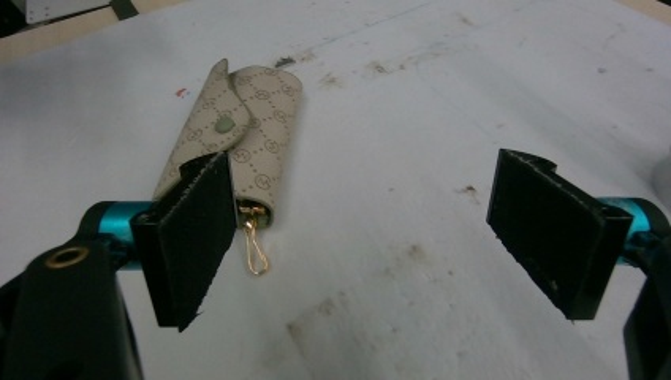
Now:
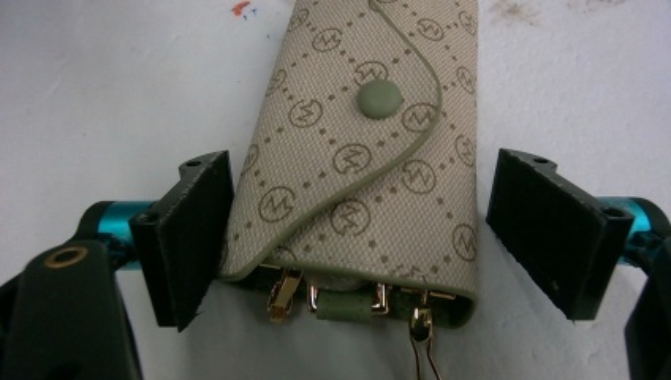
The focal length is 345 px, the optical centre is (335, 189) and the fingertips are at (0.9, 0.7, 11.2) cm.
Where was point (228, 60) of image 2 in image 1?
[171, 120]
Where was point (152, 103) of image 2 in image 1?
[128, 145]
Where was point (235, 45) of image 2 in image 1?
[175, 112]
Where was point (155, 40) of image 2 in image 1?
[131, 112]
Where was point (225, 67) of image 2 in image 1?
[169, 123]
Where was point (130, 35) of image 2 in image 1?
[117, 110]
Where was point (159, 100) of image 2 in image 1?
[131, 143]
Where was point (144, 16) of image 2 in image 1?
[125, 100]
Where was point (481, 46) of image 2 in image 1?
[311, 101]
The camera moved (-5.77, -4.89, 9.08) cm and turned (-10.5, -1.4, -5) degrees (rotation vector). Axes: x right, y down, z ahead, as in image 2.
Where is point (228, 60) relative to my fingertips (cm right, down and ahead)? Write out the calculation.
Match in image 1: (171, 120)
Lens distortion: small
Without the rotation = (171, 120) rotated by (10.5, 1.4, 5) degrees = (182, 37)
Shift in x = 182 − 228 = -46 px
Pixels from centre = 182 − 335 = -153 px
Depth = (focal length × move right − pixels from centre × move ahead) / shift = (345 × (-5.77) − (-153) × 9.08) / (-46) = (-1990.65 − (-1389.24)) / (-46) = -601.41 / (-46) = 13.1 cm
Right of the camera = (x − centre x) × depth / focal length = (228 − 335) × 13.1 / 345 = -4.1 cm
Down from the camera = (y − centre y) × depth / focal length = (60 − 189) × 13.1 / 345 = -4.9 cm
Offset = (right, down, depth) − fingertips = (-4.1, -4.9, 13.1) − (0.9, 0.7, 11.2) = (-5.0, -5.6, 1.9) cm
Between the fingers? no
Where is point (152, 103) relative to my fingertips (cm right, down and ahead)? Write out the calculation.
Match in image 1: (128, 145)
Lens distortion: small
Without the rotation = (128, 145) rotated by (10.5, 1.4, 5) degrees = (138, 61)
Shift in y = 61 − 103 = -42 px
Pixels from centre = 61 − 189 = -128 px
Depth = (focal length × move down − pixels from centre × move ahead) / shift = (345 × (-4.89) − (-128) × 9.08) / (-42) = (-1687.05 − (-1162.24)) / (-42) = -524.81 / (-42) = 12.5 cm
Right of the camera = (x − centre x) × depth / focal length = (152 − 335) × 12.5 / 345 = -6.6 cm
Down from the camera = (y − centre y) × depth / focal length = (103 − 189) × 12.5 / 345 = -3.1 cm
Offset = (right, down, depth) − fingertips = (-6.6, -3.1, 12.5) − (0.9, 0.7, 11.2) = (-7.5, -3.8, 1.3) cm
Between the fingers? no
